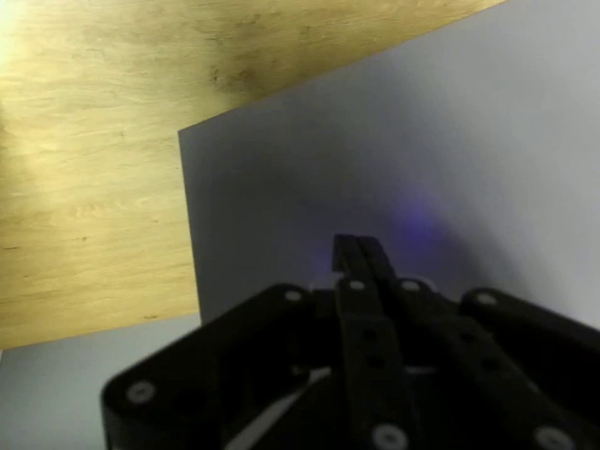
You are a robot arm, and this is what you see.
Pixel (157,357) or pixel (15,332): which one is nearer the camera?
pixel (157,357)
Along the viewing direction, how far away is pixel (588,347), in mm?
about 106 mm
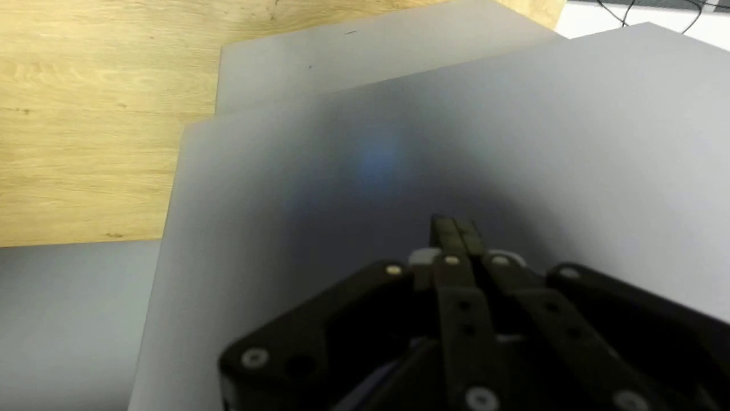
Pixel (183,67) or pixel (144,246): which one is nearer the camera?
pixel (183,67)
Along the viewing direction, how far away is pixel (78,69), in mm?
about 585 mm
